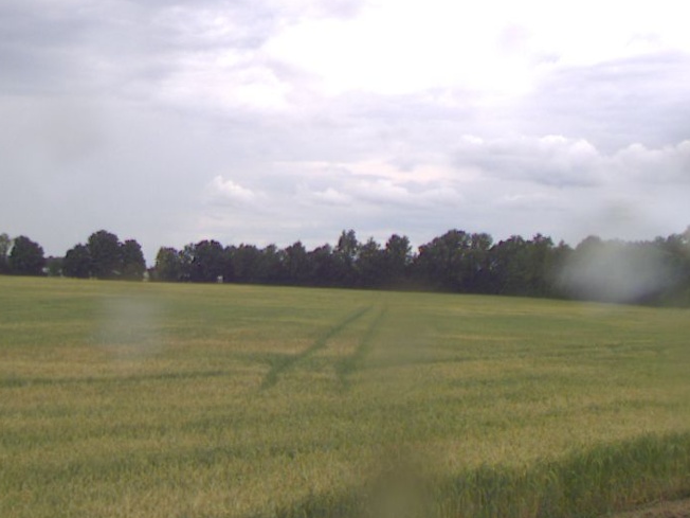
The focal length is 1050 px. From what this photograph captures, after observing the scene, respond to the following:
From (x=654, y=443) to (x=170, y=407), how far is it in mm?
7054

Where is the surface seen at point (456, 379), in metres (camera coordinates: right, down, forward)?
(2.41, 2.61, 23.96)

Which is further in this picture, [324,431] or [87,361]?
[87,361]

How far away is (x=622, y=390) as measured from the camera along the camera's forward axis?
2266 centimetres

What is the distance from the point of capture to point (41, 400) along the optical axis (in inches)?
648

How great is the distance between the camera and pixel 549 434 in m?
14.6

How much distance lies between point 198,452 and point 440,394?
9.87 metres

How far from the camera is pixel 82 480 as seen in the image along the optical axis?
9527mm

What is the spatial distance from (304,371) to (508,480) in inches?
604

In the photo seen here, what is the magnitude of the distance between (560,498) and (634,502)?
6.40 ft

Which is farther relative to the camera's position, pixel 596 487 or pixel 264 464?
pixel 596 487

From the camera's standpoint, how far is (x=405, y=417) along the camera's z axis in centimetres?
1612

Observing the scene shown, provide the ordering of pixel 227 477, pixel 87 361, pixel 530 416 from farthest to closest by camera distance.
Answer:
pixel 87 361 > pixel 530 416 > pixel 227 477

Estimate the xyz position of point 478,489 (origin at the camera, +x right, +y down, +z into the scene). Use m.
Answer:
(1.23, 2.09, 10.07)

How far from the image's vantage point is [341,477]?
987 cm

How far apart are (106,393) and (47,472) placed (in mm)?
8955

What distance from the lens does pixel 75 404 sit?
1622 cm

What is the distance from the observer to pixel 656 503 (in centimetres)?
1228

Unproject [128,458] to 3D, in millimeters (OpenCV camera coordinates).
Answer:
(-2268, 2005, 10738)

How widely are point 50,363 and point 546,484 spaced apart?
52.1 ft

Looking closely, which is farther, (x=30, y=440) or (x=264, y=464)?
(x=30, y=440)

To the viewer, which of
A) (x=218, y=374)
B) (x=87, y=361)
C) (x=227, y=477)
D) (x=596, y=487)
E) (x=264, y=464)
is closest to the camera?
(x=227, y=477)

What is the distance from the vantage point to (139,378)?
21293 mm
